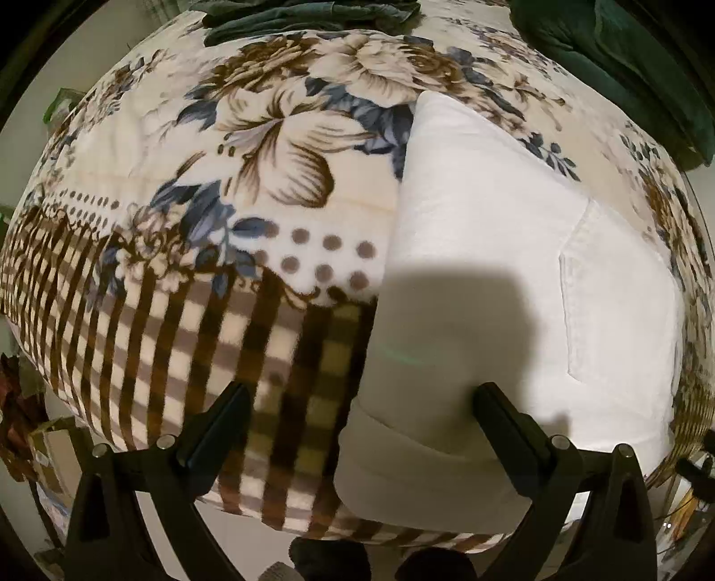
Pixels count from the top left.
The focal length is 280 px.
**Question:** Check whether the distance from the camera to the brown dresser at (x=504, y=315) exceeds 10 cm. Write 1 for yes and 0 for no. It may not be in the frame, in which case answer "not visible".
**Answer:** not visible

**Question:** distance from camera to pixel (x=447, y=203) (cm)?
**Answer:** 14.1 cm

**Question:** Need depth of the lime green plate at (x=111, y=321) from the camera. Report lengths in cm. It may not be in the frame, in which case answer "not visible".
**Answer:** not visible

**Question:** is there a floral blanket here
Write 1 for yes and 0 for no.
**Answer:** 1

